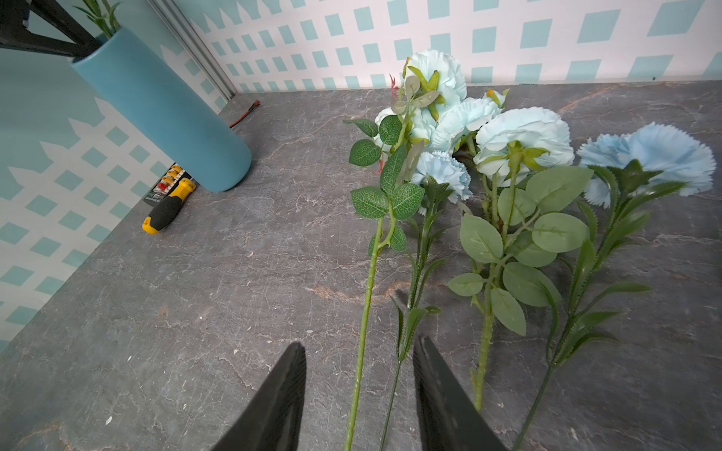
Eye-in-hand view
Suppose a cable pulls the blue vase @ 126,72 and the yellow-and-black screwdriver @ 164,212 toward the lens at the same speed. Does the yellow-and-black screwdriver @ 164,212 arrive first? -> no
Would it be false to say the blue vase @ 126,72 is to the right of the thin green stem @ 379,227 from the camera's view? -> yes
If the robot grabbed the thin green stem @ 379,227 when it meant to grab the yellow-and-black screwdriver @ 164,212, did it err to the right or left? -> right
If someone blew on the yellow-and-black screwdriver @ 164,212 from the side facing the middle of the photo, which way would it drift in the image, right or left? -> left
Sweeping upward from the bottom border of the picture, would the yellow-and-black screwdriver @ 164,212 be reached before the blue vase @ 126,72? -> yes
